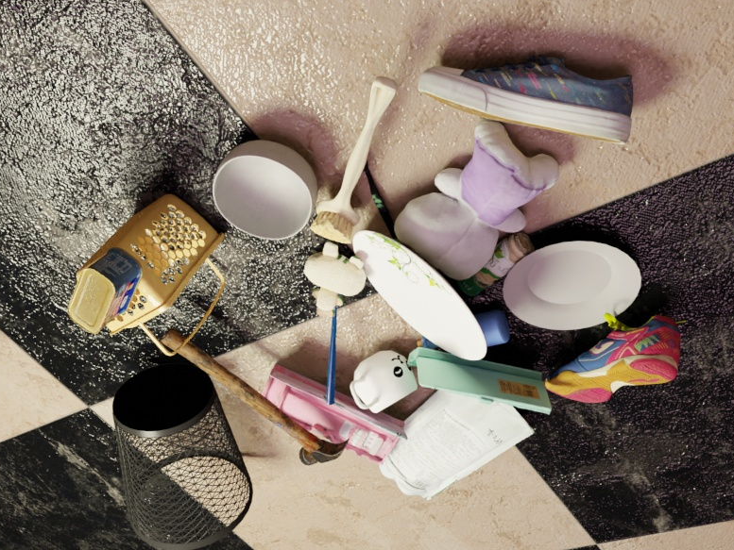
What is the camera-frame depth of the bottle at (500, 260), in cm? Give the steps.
Edge pixels: (462, 293), (527, 234)
Physical span across the view ≈ 11.4 cm
Span in the image = sqrt((527 - 462)^2 + (293 - 234)^2) = 88 px
Focal length ≈ 870 px
Distance from the camera = focal length * physical span / span in the image = 870 * 11.4 / 88 = 112.7 cm
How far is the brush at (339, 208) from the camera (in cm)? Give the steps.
Edge pixels: (396, 83), (325, 239)
Physical span across the view ≈ 20.5 cm
Span in the image = sqrt((396 - 325)^2 + (239 - 83)^2) = 171 px
Distance from the camera = focal length * physical span / span in the image = 870 * 20.5 / 171 = 104.3 cm
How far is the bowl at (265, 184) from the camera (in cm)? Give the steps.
Edge pixels: (212, 190), (317, 190)
Physical span across the view ≈ 13.5 cm
Span in the image = 317 - 212 = 105 px
Distance from the camera = focal length * physical span / span in the image = 870 * 13.5 / 105 = 111.9 cm
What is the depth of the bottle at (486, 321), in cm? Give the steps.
Edge pixels: (421, 343), (509, 324)
Physical span across the view ≈ 12.7 cm
Span in the image = sqrt((509 - 421)^2 + (343 - 324)^2) = 90 px
Distance from the camera = focal length * physical span / span in the image = 870 * 12.7 / 90 = 122.8 cm
